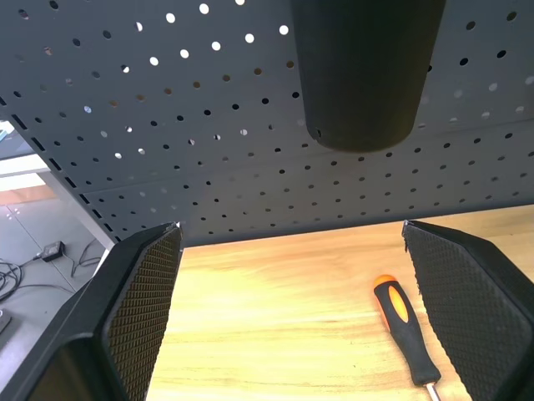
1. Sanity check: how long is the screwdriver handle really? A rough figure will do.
9 cm
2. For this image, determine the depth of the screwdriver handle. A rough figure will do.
26 cm
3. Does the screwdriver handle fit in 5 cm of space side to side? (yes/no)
yes
